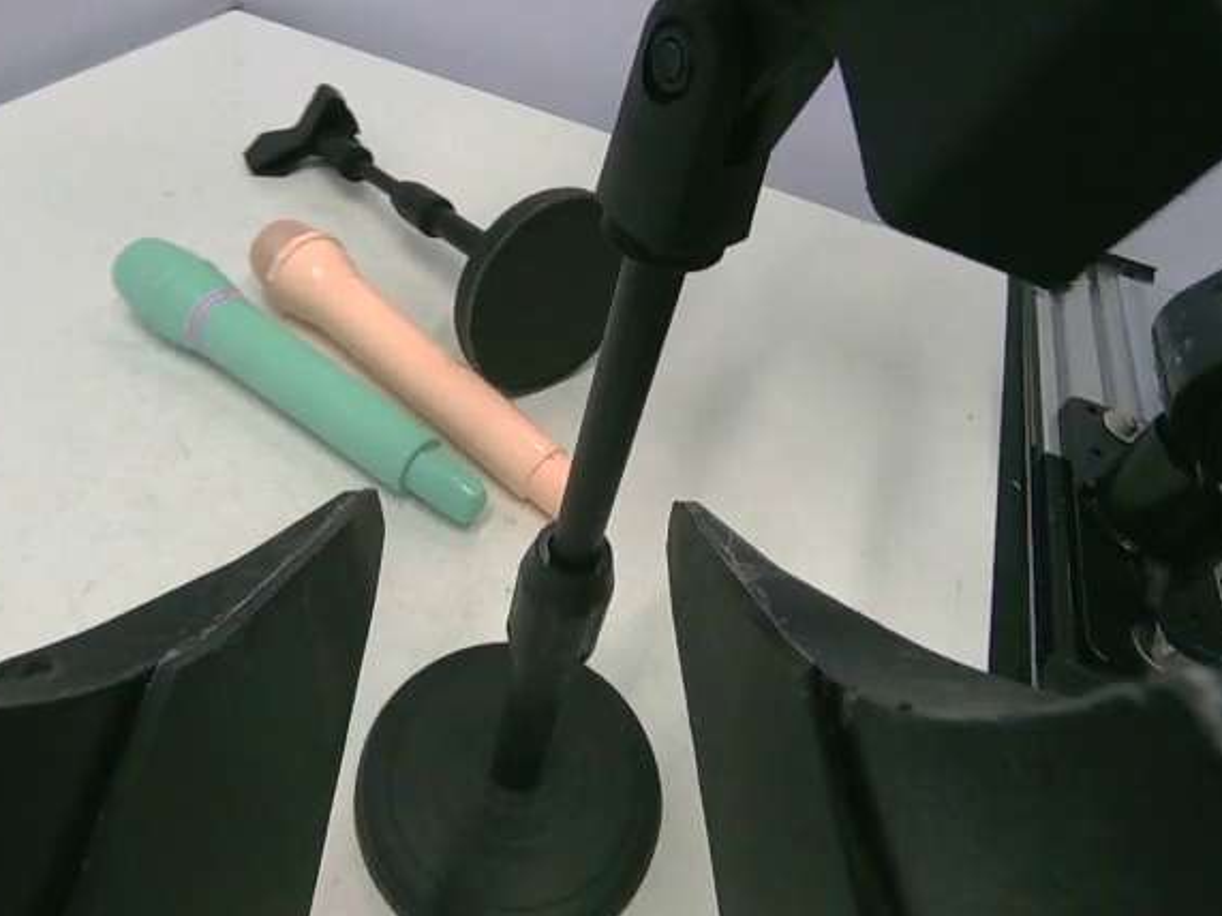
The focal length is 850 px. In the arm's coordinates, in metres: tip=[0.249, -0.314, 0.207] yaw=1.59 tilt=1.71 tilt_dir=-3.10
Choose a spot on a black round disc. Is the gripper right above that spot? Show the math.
Black round disc: at (463, 848)
Spot straight below the gripper: (454, 879)
Offset right in the picture: about 0.002 m
Offset up in the picture: about 0.010 m
Picture right, in the arm's axes = (cos(yaw), sin(yaw)) = (cos(1.59), sin(1.59)) = (-0.019, 1.000)
Picture up, in the arm's axes = (-sin(yaw), cos(yaw)) = (-1.000, -0.019)
Move = offset right * picture right + offset up * picture up = 0.002 * (-0.019, 1.000) + 0.010 * (-1.000, -0.019) = (-0.010, 0.002) m
New position = tip + move = (0.249, -0.314) + (-0.010, 0.002) = (0.239, -0.312) m
Distance to move = sqrt((-0.010)^2 + 0.002^2) = 0.010 m
Lined up (within 0.02 m)? 0.010 < 0.02, so yes
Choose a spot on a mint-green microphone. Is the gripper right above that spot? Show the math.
Mint-green microphone: at (178, 292)
Spot straight below the gripper: (454, 879)
Offset right in the picture: about -0.165 m
Offset up in the picture: about 0.251 m
Picture right, in the arm's axes = (cos(yaw), sin(yaw)) = (cos(1.59), sin(1.59)) = (-0.019, 1.000)
Picture up, in the arm's axes = (-sin(yaw), cos(yaw)) = (-1.000, -0.019)
Move = offset right * picture right + offset up * picture up = -0.165 * (-0.019, 1.000) + 0.251 * (-1.000, -0.019) = (-0.248, -0.170) m
New position = tip + move = (0.249, -0.314) + (-0.248, -0.170) = (0.001, -0.484) m
Distance to move = sqrt((-0.248)^2 + (-0.170)^2) = 0.301 m
Lined up (within 0.02 m)? 0.301 >= 0.02, so no
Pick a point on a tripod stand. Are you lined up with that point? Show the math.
Tripod stand: at (506, 777)
Spot straight below the gripper: (454, 879)
Offset right in the picture: about 0.015 m
Offset up in the picture: about 0.030 m
Picture right, in the arm's axes = (cos(yaw), sin(yaw)) = (cos(1.59), sin(1.59)) = (-0.019, 1.000)
Picture up, in the arm's axes = (-sin(yaw), cos(yaw)) = (-1.000, -0.019)
Move = offset right * picture right + offset up * picture up = 0.015 * (-0.019, 1.000) + 0.030 * (-1.000, -0.019) = (-0.030, 0.014) m
New position = tip + move = (0.249, -0.314) + (-0.030, 0.014) = (0.219, -0.300) m
Distance to move = sqrt((-0.030)^2 + 0.014^2) = 0.033 m
Lined up (within 0.02 m)? 0.033 >= 0.02, so no
